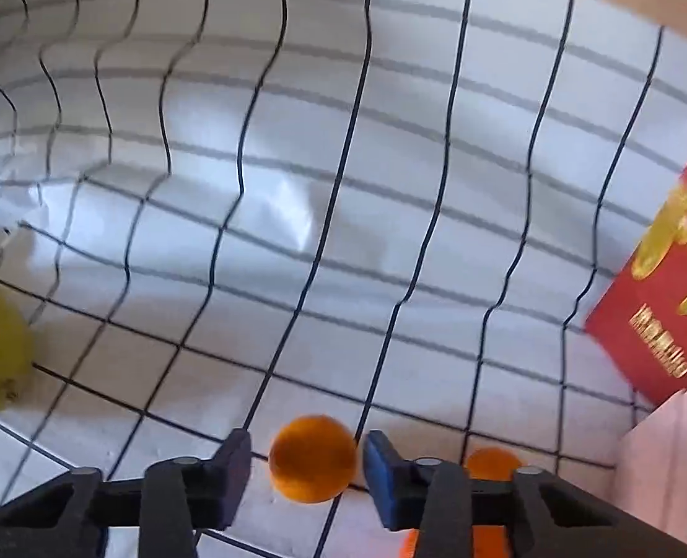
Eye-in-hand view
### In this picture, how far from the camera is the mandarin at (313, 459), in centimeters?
~15.7 centimeters.

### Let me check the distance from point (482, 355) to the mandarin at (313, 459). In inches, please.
~4.3 inches.

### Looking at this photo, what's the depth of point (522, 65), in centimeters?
~19.9 centimeters.

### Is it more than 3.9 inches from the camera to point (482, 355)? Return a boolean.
True

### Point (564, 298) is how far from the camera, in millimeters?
~229 millimeters.

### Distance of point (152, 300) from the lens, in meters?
~0.231 meters.

